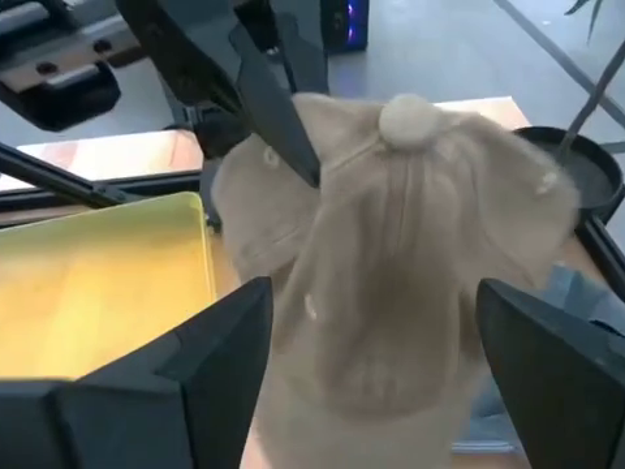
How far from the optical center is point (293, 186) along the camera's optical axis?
0.481ft

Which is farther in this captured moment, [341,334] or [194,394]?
[341,334]

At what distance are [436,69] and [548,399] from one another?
8.387ft

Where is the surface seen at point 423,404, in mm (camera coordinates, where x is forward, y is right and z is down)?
(142, 38, 58)

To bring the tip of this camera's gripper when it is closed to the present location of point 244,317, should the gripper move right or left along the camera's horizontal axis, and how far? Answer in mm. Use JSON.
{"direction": "left", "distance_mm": 29}

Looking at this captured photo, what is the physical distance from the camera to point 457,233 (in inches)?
5.05

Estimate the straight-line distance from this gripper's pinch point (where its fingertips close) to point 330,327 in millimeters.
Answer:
37

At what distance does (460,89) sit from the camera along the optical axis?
7.211ft

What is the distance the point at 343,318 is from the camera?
0.141m

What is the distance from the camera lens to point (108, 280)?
0.466 meters

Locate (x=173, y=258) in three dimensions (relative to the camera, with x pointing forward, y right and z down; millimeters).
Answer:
(481, -155, 27)

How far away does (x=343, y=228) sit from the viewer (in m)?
0.133

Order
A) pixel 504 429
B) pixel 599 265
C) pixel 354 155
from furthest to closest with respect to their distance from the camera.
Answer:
pixel 599 265
pixel 504 429
pixel 354 155

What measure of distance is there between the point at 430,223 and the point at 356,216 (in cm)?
2.3

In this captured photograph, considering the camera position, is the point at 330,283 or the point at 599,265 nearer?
the point at 330,283

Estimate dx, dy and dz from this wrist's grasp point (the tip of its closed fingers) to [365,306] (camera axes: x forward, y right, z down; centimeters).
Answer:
(3.2, 0.2, 0.6)

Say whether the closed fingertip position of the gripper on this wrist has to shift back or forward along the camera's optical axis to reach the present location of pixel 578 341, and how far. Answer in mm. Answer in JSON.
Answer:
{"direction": "back", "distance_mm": 41}

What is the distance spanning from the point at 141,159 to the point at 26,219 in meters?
0.153

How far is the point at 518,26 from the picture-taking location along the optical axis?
8.751ft

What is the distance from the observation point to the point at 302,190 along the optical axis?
0.474 feet

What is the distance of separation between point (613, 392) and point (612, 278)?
433 millimetres

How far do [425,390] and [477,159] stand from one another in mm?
78

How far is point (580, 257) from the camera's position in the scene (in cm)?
43.3

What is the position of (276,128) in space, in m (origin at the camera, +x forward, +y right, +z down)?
(0.139, -0.011, -0.035)

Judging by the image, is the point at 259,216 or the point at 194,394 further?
the point at 259,216

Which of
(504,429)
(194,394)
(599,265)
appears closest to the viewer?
(194,394)

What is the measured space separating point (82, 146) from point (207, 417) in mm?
654
